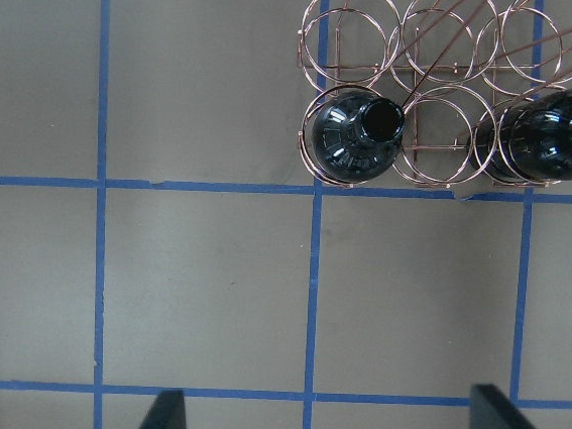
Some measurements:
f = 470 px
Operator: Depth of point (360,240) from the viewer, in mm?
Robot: ~529 mm
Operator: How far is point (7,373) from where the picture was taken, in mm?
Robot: ~546 mm
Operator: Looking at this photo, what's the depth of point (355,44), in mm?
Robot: ~519 mm
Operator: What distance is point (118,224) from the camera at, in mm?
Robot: ~535 mm
